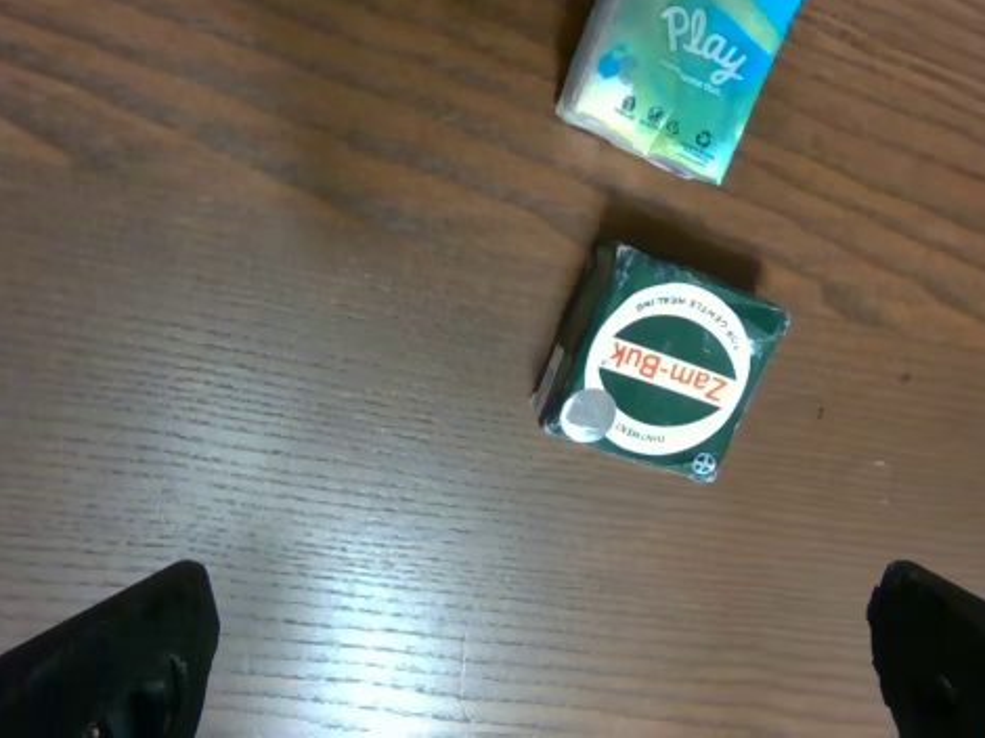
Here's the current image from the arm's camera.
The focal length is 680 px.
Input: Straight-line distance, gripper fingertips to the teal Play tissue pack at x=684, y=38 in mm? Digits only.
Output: 153
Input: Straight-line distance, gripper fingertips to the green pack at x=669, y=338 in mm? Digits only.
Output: 125
